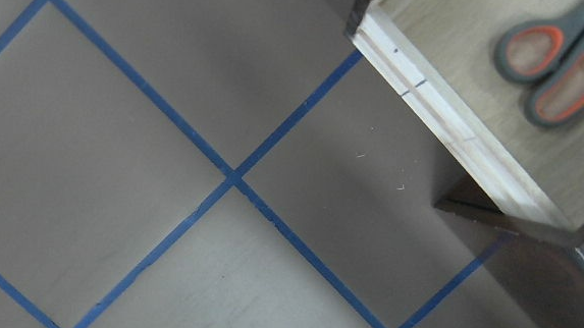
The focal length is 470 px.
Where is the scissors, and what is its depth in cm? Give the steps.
Location: (541, 50)
Opposite edges: (539, 19), (539, 125)
Size in the image = 125 - 19 = 106 px
Real size: about 7.4 cm
Depth = focal length * real size / size in the image = 470 * 7.4 / 106 = 32.8 cm
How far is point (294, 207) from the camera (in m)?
0.475
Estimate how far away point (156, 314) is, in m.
0.486
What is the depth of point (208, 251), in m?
0.479
